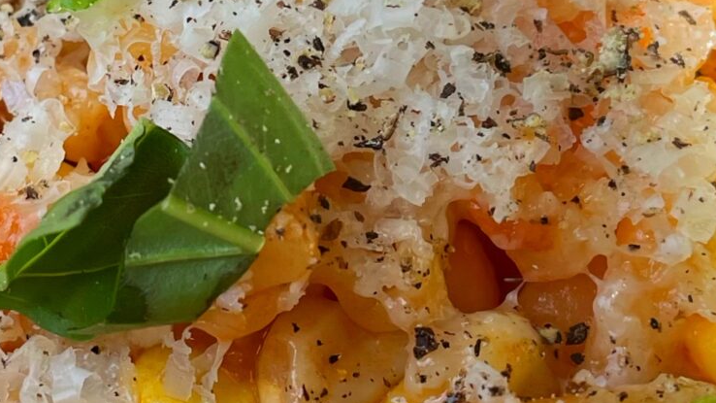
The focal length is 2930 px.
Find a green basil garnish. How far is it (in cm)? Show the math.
Position in the image: (165, 215)
Edge pixels: (28, 317), (299, 113)
Size in pixels = √((299 − 28)² + (317 − 113)²) = 339 px
Physical size ≈ 2.4 cm
Depth = focal length × physical size / size in pixels = 2930 × 2.4 / 339 = 20.7 cm
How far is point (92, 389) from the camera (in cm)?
21.0
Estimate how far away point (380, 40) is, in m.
0.211
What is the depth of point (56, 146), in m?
0.215
